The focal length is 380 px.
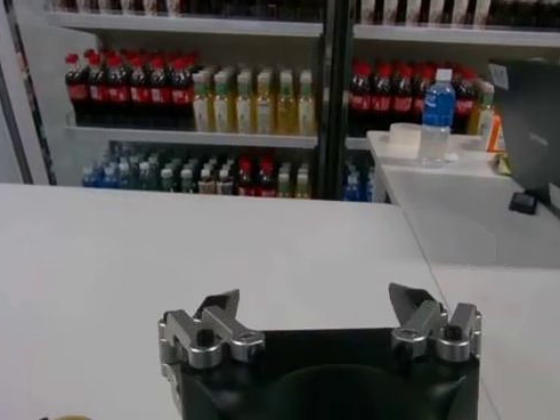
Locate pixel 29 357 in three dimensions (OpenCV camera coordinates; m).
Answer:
(-0.208, 0.123, 0.327)

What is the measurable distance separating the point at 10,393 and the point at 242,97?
1.11 m

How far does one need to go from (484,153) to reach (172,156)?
1.14 m

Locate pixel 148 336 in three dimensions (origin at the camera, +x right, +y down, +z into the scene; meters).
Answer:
(-0.118, 0.114, 0.348)

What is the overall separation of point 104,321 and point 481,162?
828 millimetres

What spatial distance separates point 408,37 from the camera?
1167mm

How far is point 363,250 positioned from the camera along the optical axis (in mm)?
484

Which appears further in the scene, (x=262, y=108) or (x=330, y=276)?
(x=262, y=108)

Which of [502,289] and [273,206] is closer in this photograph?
[502,289]

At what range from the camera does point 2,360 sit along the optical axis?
32.5cm

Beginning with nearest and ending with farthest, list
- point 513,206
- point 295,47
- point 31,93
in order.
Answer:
point 513,206
point 31,93
point 295,47

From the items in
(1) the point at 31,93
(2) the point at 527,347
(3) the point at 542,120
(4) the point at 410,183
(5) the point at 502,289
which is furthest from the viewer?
(1) the point at 31,93

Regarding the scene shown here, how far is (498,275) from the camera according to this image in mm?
433

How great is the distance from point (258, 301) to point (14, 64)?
2.09 meters

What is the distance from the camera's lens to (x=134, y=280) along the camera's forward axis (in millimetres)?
426

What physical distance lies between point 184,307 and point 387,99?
1.08 meters

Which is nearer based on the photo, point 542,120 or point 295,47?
point 542,120

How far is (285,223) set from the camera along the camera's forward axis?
55.4 centimetres

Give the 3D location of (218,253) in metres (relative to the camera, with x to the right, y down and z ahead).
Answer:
(-0.075, 0.055, 0.475)

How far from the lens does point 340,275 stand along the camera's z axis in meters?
0.43

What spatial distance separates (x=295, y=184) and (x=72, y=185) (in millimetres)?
823

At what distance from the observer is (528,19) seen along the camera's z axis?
3.721ft

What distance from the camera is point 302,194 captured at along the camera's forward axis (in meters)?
1.38
